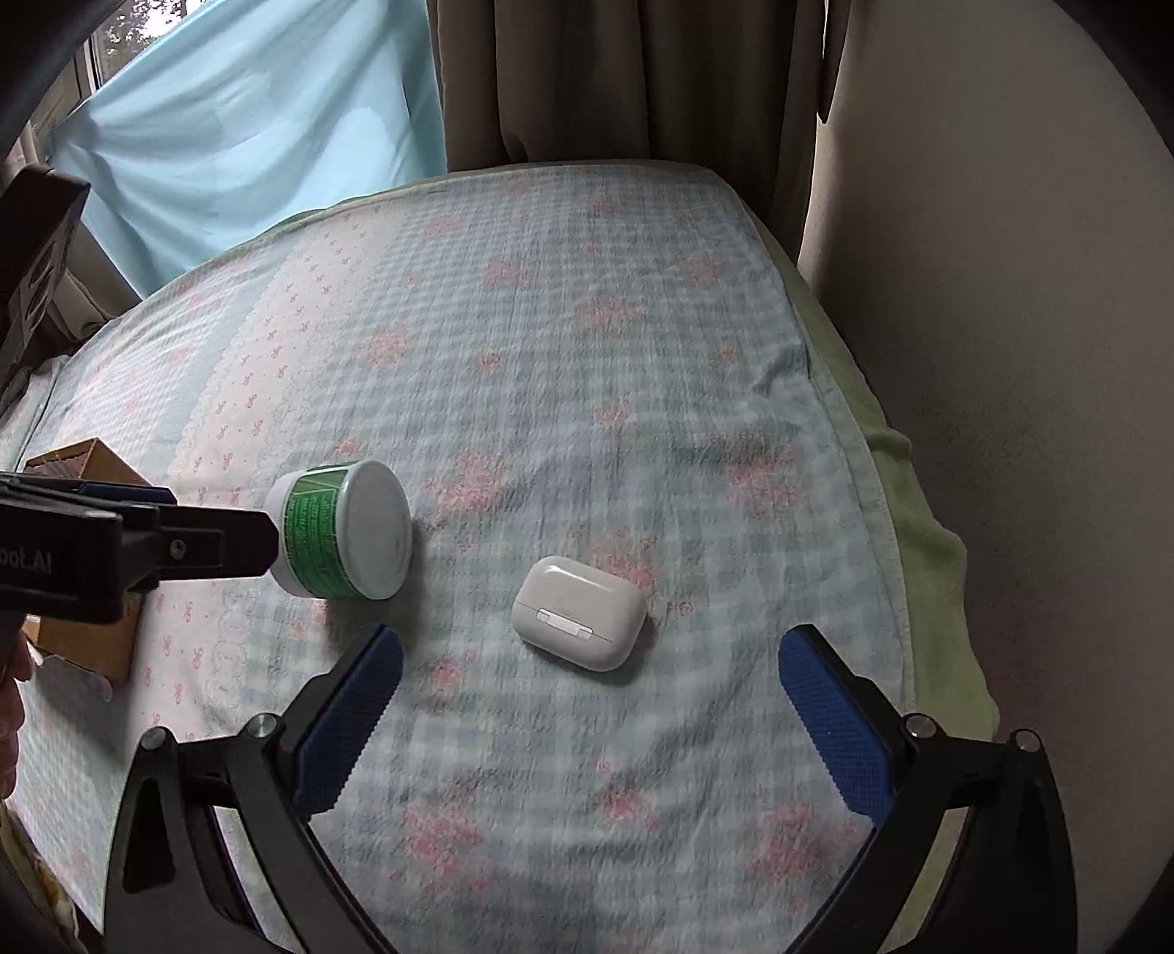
Please work out how wide the white earbud case is. Measure in centimetres. A rough figure will do.

6

Guess how far the white earbud case is from the lens. Measure in centimetres. A rough figure will do.

19

